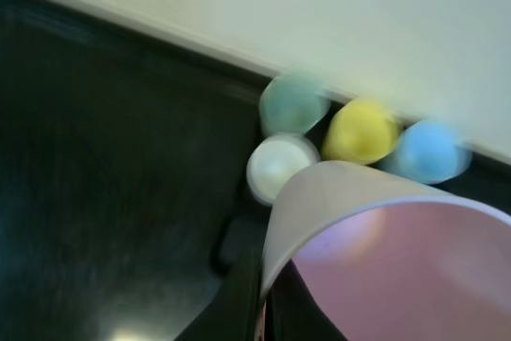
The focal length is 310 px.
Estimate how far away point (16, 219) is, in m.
0.39
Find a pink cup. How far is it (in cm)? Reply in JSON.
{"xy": [425, 268], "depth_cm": 12.5}
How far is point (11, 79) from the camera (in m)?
0.45
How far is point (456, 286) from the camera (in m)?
0.11
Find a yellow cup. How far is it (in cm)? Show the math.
Position in the image: (361, 137)
Edges: (330, 126), (397, 137)
Span in pixels = sqrt((397 - 330)^2 + (137 - 126)^2) = 68 px
Real span ≈ 8.5 cm
Distance = focal length * real span / span in pixels = 310 * 8.5 / 68 = 38.8 cm
